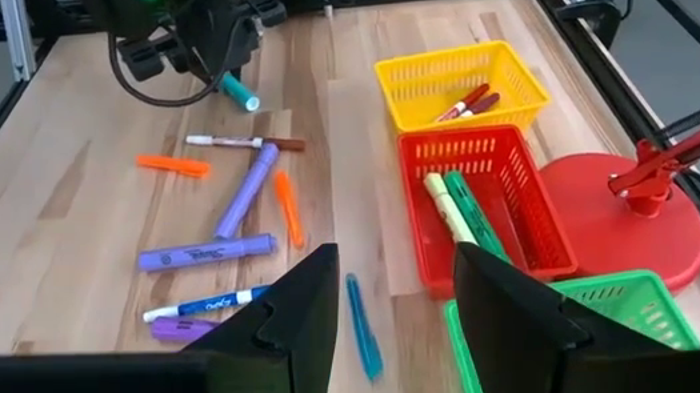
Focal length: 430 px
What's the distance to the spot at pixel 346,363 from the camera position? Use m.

0.331 m

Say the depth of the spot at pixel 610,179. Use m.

0.335 m

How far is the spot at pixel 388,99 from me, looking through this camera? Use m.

0.427 m

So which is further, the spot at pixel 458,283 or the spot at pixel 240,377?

the spot at pixel 458,283

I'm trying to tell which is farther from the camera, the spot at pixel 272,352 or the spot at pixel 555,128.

the spot at pixel 555,128

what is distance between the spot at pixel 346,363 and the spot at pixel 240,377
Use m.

0.309 m

